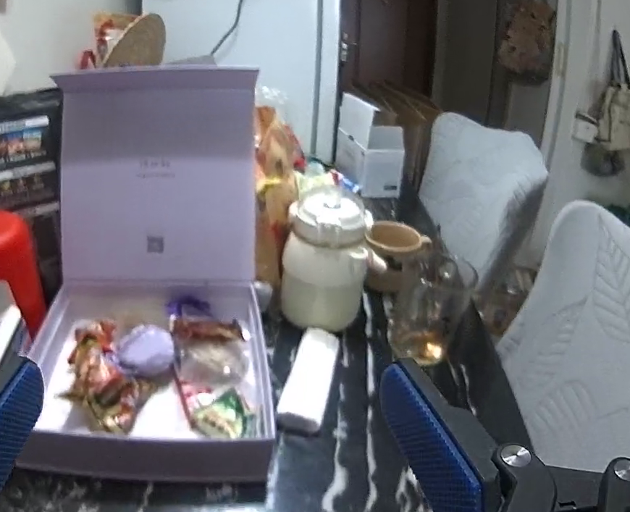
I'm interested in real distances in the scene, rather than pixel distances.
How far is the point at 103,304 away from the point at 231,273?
155 millimetres
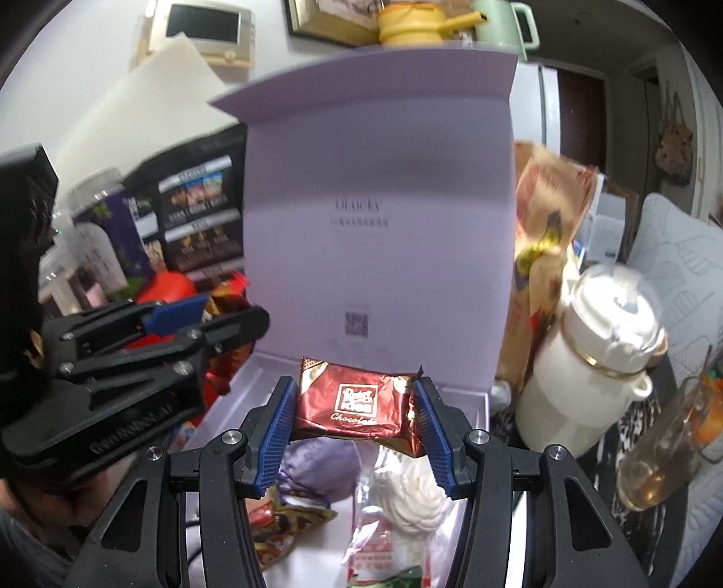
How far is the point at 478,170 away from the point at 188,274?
274 millimetres
